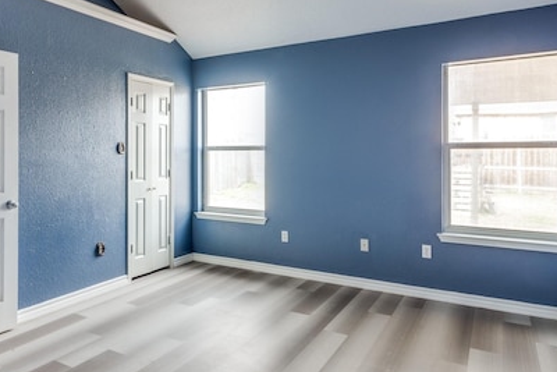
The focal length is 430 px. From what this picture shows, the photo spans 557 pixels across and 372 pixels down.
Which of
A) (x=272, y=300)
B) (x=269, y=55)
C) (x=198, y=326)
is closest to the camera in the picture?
(x=198, y=326)

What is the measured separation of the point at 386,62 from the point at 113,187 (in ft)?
9.53

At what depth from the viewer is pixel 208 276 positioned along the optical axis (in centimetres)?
470

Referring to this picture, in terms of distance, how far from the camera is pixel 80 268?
3732 millimetres

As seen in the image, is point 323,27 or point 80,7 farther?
point 323,27

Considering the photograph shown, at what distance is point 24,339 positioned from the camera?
2952 millimetres

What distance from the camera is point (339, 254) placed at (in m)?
4.64

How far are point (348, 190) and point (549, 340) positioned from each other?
6.25 feet

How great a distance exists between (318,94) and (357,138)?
0.62m

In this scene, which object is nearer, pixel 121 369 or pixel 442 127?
pixel 121 369

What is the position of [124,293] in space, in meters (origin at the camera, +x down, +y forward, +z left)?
(1.01, 4.02, 1.46)

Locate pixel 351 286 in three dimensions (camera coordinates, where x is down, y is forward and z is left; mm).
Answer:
(977, 4557, -691)

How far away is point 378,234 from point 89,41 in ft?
10.8

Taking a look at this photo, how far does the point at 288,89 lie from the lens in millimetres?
4740

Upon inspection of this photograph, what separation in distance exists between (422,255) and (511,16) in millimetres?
2203

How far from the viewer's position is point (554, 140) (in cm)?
389

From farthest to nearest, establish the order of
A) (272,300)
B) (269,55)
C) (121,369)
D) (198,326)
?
(269,55), (272,300), (198,326), (121,369)

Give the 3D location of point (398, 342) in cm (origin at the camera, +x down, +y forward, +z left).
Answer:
(108, 331, -81)

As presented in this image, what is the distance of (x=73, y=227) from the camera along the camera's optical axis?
11.9 feet

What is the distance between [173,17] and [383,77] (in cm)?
223

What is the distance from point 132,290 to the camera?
13.5ft

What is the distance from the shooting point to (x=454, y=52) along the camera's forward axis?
406cm

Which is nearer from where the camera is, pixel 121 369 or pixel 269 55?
pixel 121 369
